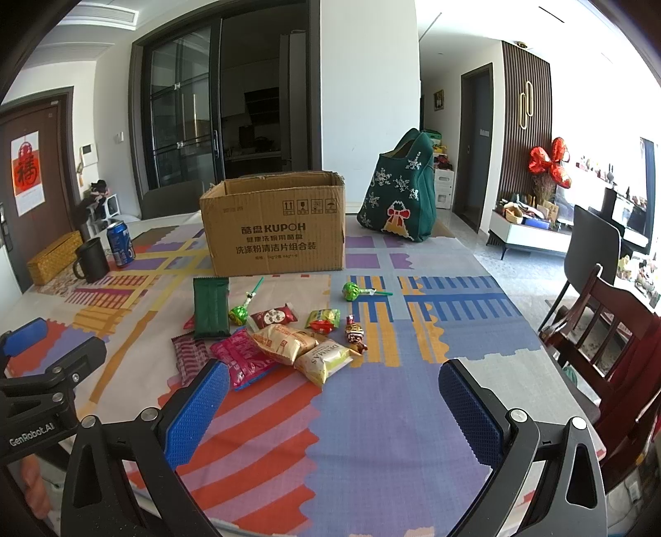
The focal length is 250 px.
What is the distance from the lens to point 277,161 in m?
3.17

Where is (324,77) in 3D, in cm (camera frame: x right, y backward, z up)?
(-5.8, -112.3, 120.5)

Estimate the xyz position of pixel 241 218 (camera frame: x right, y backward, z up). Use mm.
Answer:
(-142, -364, 101)

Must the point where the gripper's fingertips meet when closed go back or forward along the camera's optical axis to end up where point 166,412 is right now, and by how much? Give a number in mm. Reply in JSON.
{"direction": "back", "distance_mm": 67}

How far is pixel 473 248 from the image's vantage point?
2.27 m

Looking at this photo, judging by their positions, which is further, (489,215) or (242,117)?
(242,117)

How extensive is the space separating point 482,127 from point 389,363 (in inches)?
141.82

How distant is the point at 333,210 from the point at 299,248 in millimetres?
84

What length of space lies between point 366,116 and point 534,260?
2.23 m

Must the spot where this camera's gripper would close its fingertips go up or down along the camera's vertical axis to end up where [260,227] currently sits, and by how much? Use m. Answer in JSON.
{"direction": "up", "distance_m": 0.125}

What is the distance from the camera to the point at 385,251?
0.50m

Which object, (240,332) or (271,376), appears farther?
(240,332)

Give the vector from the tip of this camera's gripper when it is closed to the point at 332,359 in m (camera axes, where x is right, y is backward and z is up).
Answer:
(-0.003, -0.113, -0.037)

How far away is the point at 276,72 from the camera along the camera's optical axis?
8.397 feet

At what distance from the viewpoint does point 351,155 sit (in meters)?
1.40

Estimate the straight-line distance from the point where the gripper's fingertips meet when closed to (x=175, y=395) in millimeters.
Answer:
81

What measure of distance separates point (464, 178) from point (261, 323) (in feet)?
12.13

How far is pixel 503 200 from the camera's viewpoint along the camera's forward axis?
2.01 meters

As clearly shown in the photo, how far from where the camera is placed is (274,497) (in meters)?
0.14

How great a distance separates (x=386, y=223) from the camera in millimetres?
539

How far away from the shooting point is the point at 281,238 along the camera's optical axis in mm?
391

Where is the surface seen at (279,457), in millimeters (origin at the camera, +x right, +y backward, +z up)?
(-47, -177, -147)

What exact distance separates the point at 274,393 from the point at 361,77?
1.60m

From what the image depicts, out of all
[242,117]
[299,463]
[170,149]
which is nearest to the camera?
[299,463]

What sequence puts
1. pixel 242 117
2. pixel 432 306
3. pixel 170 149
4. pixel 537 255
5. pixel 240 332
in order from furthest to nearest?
pixel 242 117
pixel 537 255
pixel 170 149
pixel 432 306
pixel 240 332

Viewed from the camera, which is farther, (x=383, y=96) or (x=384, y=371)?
(x=383, y=96)

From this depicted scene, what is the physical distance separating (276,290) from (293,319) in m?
0.09
